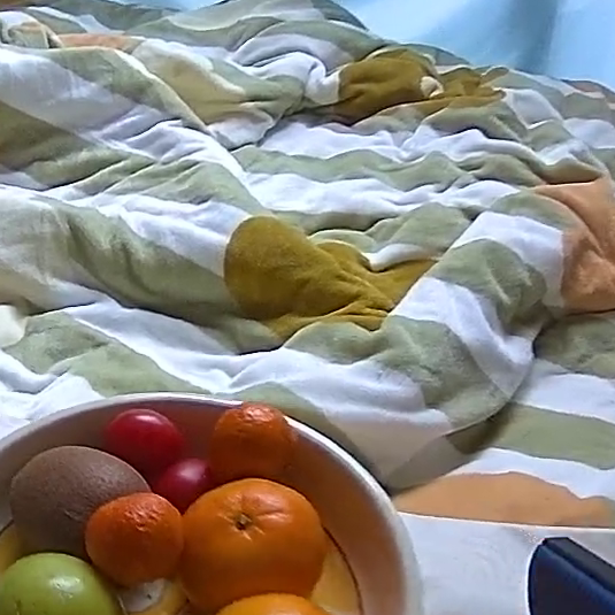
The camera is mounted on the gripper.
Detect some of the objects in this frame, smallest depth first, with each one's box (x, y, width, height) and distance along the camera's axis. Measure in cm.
1. orange fruit: [84, 492, 100, 94], 29.5 cm
2. orange fruit: [178, 478, 150, 135], 30.6 cm
3. brown kiwi: [8, 446, 139, 112], 32.7 cm
4. orange fruit: [207, 403, 88, 80], 34.2 cm
5. red radish: [149, 458, 67, 55], 35.0 cm
6. red radish: [103, 409, 82, 69], 35.7 cm

